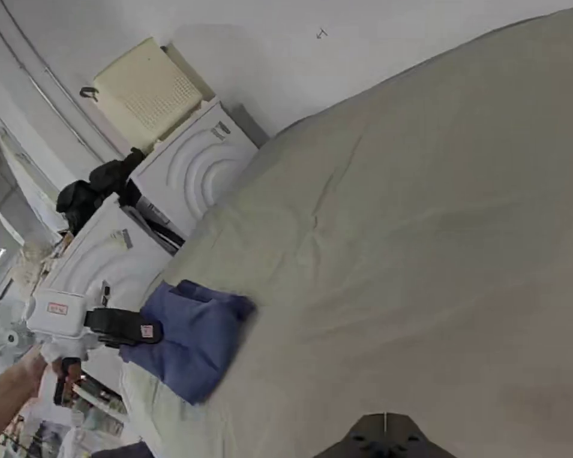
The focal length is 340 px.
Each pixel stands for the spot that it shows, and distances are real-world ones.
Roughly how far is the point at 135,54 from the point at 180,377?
5.323ft

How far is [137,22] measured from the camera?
163.8cm

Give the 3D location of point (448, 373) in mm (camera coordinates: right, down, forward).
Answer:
(100, 93, 185)

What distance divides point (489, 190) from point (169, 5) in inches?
69.82

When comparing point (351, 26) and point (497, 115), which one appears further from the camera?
point (351, 26)

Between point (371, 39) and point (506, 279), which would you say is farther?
point (371, 39)

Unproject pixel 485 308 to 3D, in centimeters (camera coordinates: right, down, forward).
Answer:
(13.3, 5.3, 19.7)

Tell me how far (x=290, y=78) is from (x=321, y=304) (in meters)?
1.29

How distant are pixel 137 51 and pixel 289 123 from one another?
867 millimetres

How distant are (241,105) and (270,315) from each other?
1.51 metres

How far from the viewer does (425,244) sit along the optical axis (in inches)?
11.45

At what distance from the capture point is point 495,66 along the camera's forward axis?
20.09 inches

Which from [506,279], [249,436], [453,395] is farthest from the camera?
[249,436]

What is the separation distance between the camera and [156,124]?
1544mm

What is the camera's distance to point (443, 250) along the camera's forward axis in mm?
268

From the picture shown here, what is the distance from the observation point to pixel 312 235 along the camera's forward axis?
1.563 feet

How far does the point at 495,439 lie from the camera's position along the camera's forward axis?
133 mm

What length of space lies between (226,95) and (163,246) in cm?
85.1

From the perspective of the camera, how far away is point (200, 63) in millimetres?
1640

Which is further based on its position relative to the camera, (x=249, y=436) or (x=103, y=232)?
(x=103, y=232)

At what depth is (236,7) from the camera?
1.27 meters

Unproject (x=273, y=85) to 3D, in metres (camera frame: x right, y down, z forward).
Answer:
(-0.088, -0.649, 1.495)

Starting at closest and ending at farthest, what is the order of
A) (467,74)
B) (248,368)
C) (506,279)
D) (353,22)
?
(506,279)
(248,368)
(467,74)
(353,22)
